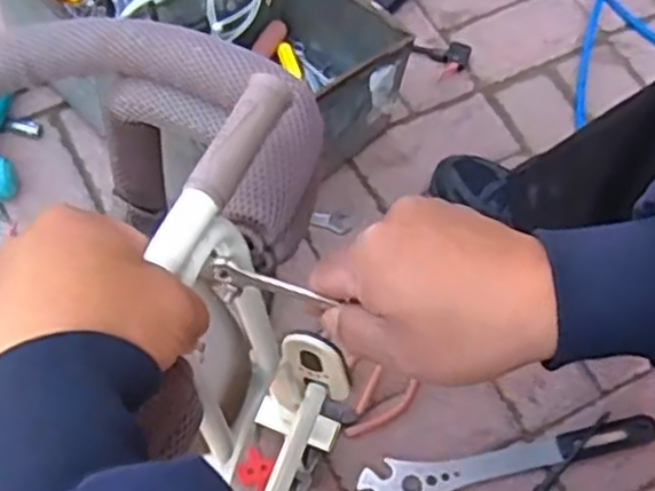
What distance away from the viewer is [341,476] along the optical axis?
806 mm

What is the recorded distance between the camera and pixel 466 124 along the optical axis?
3.342 feet

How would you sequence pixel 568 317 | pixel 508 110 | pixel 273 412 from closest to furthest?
pixel 568 317 < pixel 273 412 < pixel 508 110

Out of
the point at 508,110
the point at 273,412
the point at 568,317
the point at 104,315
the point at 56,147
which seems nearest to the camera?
the point at 104,315

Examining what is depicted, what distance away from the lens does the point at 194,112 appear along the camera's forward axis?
1.732ft

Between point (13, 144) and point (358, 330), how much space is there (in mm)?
682

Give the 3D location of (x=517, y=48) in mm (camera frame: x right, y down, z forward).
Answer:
(245, -255, 1075)

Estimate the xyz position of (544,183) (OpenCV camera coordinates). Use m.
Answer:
(0.199, -0.056, 0.756)

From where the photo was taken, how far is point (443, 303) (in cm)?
35.9

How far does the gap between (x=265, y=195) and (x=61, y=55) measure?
0.630ft

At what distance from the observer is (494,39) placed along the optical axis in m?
1.076

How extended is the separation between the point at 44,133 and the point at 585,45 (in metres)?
0.699

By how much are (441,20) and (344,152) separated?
242mm

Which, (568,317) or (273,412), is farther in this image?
(273,412)

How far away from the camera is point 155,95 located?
0.533 meters

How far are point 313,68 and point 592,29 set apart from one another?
38.4 centimetres

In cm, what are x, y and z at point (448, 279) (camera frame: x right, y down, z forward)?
(5.3, 1.5, 35.9)

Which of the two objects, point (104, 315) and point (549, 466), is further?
point (549, 466)

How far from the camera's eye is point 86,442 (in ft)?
0.860

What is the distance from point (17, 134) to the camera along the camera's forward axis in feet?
3.087

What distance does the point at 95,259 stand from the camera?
0.312 metres

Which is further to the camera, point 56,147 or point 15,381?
point 56,147

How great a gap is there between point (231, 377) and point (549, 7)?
0.768 m
